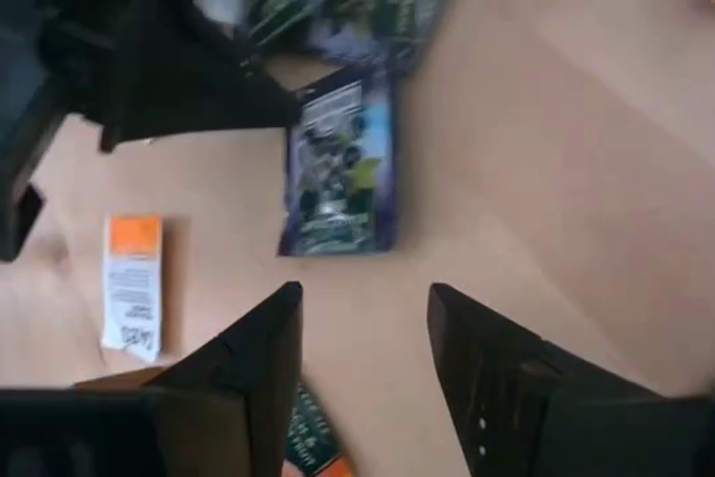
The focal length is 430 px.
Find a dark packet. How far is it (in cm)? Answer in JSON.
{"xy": [339, 157], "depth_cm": 17.1}
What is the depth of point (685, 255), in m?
0.111
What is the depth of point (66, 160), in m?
0.320
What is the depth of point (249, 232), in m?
0.203
